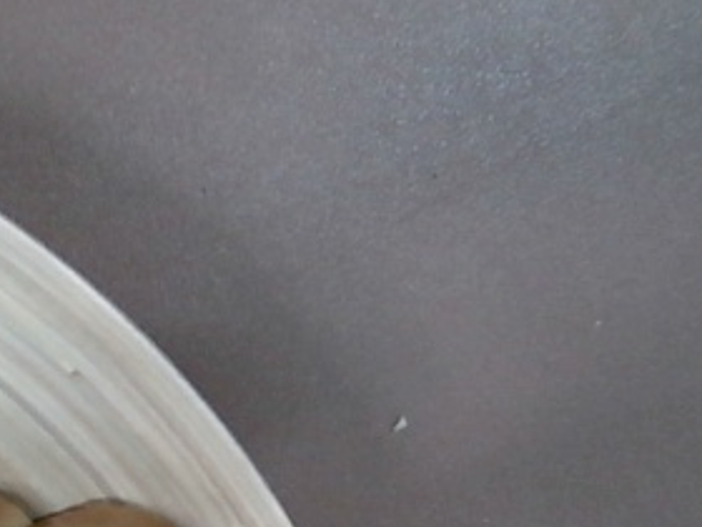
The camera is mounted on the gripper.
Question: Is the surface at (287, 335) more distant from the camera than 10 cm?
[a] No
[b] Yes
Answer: [b]

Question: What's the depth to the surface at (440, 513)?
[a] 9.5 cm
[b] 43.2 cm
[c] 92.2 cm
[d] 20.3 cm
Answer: [d]

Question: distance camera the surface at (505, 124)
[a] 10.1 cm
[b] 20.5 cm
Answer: [b]

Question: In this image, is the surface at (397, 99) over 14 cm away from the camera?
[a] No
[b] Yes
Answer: [b]

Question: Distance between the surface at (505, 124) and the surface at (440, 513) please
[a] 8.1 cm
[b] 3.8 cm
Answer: [a]

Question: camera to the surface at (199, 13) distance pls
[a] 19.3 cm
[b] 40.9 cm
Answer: [a]

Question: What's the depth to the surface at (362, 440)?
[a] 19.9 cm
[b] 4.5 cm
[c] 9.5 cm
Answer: [a]

